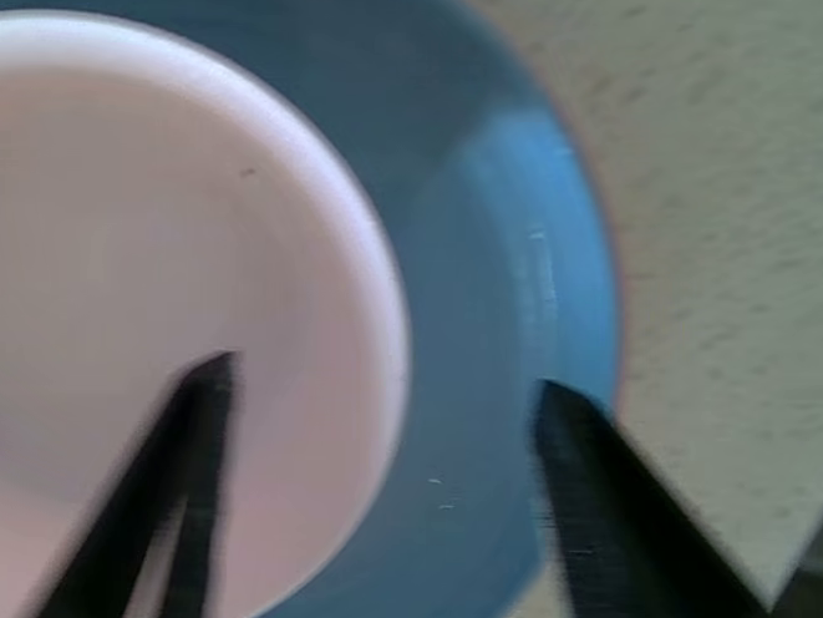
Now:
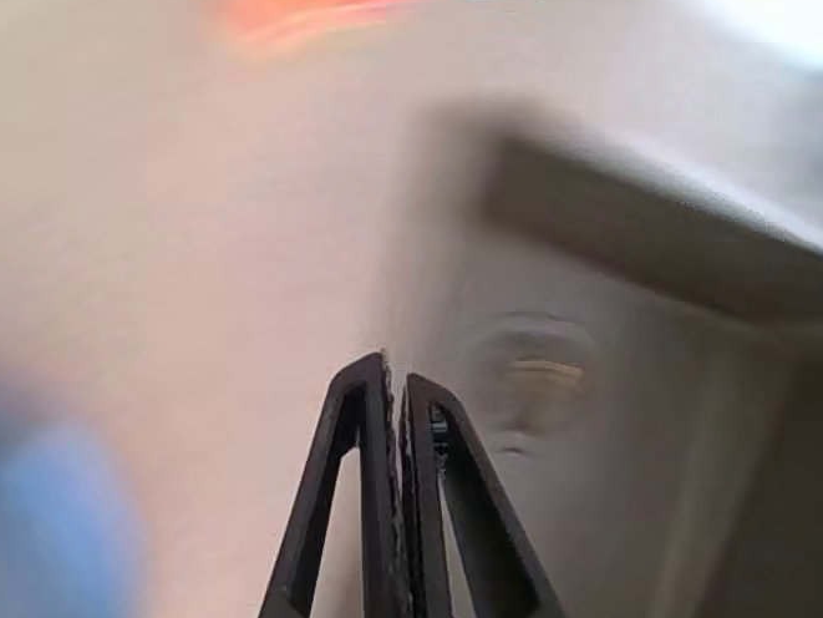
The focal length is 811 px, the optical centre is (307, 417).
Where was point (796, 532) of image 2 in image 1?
out of view
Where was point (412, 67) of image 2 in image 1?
out of view
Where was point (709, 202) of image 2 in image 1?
out of view
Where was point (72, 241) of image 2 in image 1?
out of view
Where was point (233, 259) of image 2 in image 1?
out of view
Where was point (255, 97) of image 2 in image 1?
out of view
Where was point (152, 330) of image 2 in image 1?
out of view
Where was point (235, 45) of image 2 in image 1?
out of view
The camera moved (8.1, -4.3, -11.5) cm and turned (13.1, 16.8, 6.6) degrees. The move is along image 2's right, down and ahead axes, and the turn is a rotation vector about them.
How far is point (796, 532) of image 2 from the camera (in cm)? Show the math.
In image 1: out of view, so can't triangulate
Estimated depth ≈ 69.3 cm
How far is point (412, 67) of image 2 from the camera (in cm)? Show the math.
In image 1: out of view, so can't triangulate
Estimated depth ≈ 36.1 cm
